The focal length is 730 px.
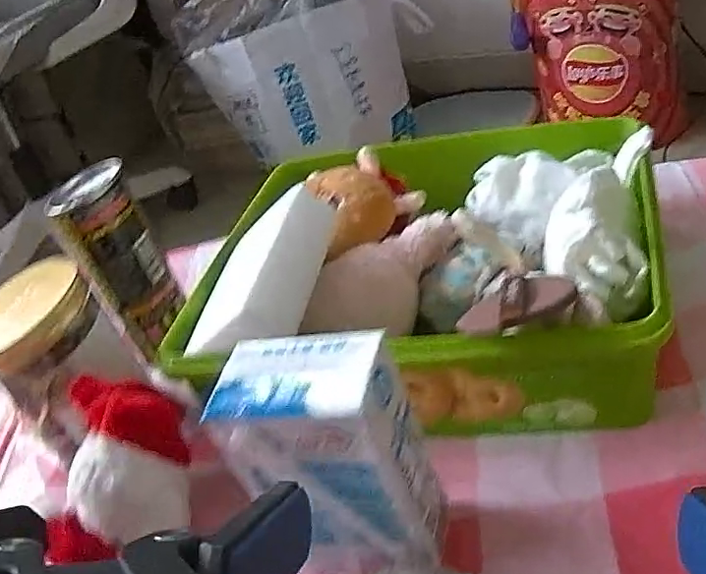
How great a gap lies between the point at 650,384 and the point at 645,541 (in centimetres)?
7.1

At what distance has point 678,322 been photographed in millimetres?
354

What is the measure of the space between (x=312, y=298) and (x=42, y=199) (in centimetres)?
115.0

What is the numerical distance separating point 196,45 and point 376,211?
35.80 inches

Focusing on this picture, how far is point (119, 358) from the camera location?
15.73 inches

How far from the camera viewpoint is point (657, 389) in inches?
12.73

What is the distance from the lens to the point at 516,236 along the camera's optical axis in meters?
0.377

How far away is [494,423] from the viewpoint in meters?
0.330

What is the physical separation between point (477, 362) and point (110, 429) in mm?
169

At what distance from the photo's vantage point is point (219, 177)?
1.476 metres

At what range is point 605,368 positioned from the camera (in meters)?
0.293

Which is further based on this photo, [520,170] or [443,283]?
[520,170]

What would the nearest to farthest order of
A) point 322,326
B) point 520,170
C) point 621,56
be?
point 322,326 → point 520,170 → point 621,56

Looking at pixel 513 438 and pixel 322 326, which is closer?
pixel 513 438

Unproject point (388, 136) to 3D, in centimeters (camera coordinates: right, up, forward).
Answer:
(5.7, 25.9, 124.7)

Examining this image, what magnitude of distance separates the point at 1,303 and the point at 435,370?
10.00 inches

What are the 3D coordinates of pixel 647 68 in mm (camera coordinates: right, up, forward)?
(429, 335, 1002)

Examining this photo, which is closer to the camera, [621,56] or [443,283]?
[443,283]

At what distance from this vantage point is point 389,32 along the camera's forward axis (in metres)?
1.185

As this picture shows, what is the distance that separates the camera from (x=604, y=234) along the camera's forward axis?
314mm

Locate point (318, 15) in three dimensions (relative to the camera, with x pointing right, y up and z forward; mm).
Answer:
(-67, 429, 1110)

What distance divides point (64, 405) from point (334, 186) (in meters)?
0.196

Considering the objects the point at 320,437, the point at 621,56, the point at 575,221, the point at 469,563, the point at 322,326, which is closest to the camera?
the point at 320,437
